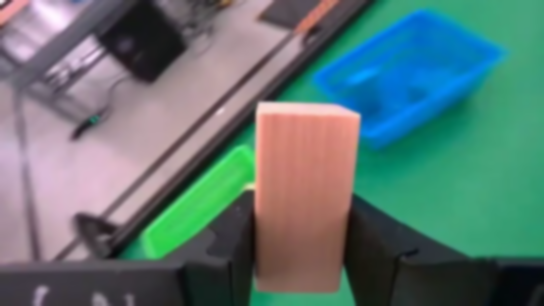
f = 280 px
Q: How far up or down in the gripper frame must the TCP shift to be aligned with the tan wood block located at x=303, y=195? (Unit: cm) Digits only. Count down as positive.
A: -1.6
